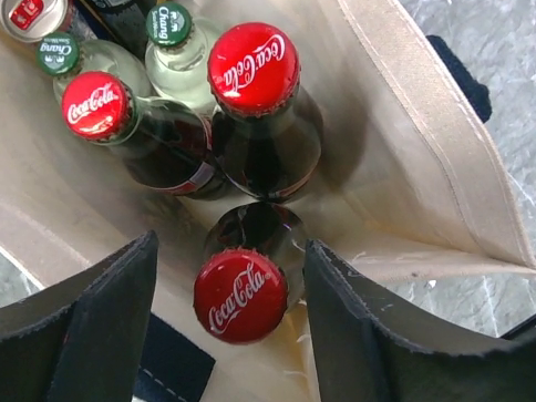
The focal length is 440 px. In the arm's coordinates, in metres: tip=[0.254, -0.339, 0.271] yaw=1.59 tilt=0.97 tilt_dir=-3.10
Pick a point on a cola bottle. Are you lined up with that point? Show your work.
Cola bottle: pixel (249, 279)
Going straight down, the gripper lands at: (229, 245)
Offset right in the image ≈ 0.009 m
Offset up in the image ≈ -0.008 m
Image right, in the arm's axes = (cos(yaw), sin(yaw)) = (cos(1.59), sin(1.59)) = (-0.019, 1.000)
Image up, in the arm's axes = (-sin(yaw), cos(yaw)) = (-1.000, -0.019)
Move = offset right × image right + offset up × image up = 0.009 × (-0.019, 1.000) + (-0.008) × (-1.000, -0.019) = (0.008, 0.009) m
New position = tip + move = (0.254, -0.339) + (0.008, 0.009) = (0.262, -0.330) m
Distance to move = √(0.008² + 0.009²) = 0.012 m
Lined up (within 0.02 m)? 0.012 < 0.02, so yes
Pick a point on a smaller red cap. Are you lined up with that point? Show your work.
Smaller red cap: pixel (94, 102)
Going straight down, the gripper lands at: (229, 245)
Offset right in the image ≈ -0.053 m
Offset up in the image ≈ 0.054 m
Image right, in the arm's axes = (cos(yaw), sin(yaw)) = (cos(1.59), sin(1.59)) = (-0.019, 1.000)
Image up, in the arm's axes = (-sin(yaw), cos(yaw)) = (-1.000, -0.019)
Move = offset right × image right + offset up × image up = -0.053 × (-0.019, 1.000) + 0.054 × (-1.000, -0.019) = (-0.053, -0.054) m
New position = tip + move = (0.254, -0.339) + (-0.053, -0.054) = (0.201, -0.393) m
Distance to move = √((-0.053)² + (-0.054)²) = 0.076 m
Lined up (within 0.02 m)? 0.076 ≥ 0.02, so no
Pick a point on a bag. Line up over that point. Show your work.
Bag: pixel (409, 197)
Going straight down, the gripper lands at: (229, 245)
Offset right in the image ≈ 0.085 m
Offset up in the image ≈ 0.022 m
Image right, in the arm's axes = (cos(yaw), sin(yaw)) = (cos(1.59), sin(1.59)) = (-0.019, 1.000)
Image up, in the arm's axes = (-sin(yaw), cos(yaw)) = (-1.000, -0.019)
Move = offset right × image right + offset up × image up = 0.085 × (-0.019, 1.000) + 0.022 × (-1.000, -0.019) = (-0.024, 0.085) m
New position = tip + move = (0.254, -0.339) + (-0.024, 0.085) = (0.230, -0.254) m
Distance to move = √((-0.024)² + 0.085²) = 0.088 m
Lined up to begin with (within 0.02 m)? 0.088 ≥ 0.02, so no
